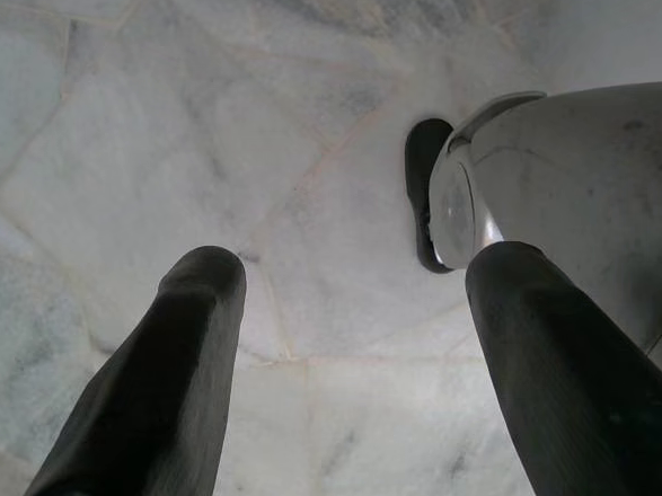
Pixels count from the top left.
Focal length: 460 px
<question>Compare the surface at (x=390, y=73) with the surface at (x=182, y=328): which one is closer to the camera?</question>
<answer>the surface at (x=182, y=328)</answer>
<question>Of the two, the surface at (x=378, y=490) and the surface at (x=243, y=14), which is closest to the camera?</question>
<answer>the surface at (x=243, y=14)</answer>
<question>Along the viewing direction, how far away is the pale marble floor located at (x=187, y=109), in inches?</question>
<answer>22.5 in</answer>
